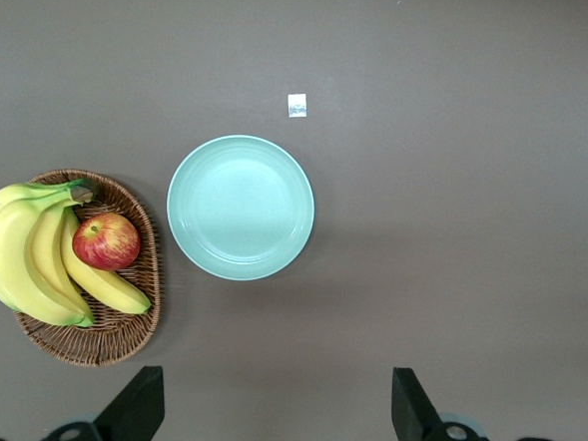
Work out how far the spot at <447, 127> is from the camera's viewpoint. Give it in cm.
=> 53.0
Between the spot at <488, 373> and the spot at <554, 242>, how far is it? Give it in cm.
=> 22.4
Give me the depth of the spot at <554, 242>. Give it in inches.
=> 21.9
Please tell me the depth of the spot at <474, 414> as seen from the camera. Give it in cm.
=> 60.0
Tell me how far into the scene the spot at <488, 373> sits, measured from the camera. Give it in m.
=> 0.589
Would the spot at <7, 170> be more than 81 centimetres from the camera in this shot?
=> No.
